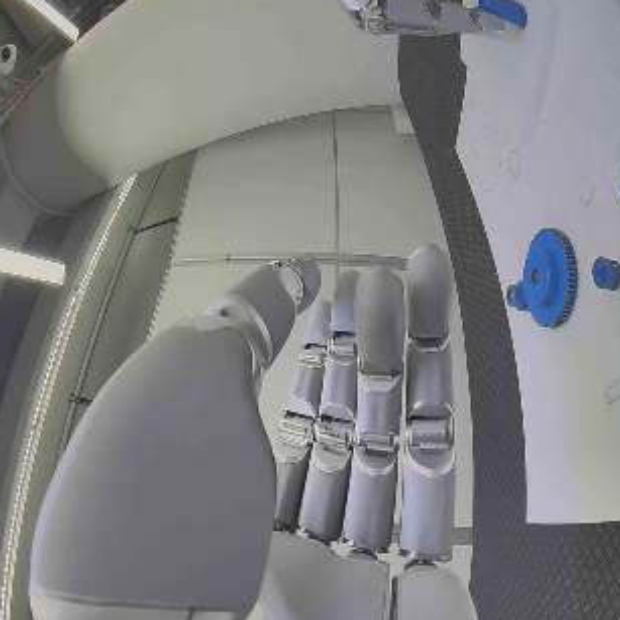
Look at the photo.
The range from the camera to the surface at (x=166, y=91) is 1.141 m.
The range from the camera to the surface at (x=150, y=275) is 1.536 m.
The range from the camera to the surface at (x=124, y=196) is 1.766 m.
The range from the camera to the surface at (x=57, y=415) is 1.036 m.
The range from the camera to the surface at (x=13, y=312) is 0.935 m.
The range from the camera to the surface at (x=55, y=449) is 0.974 m.
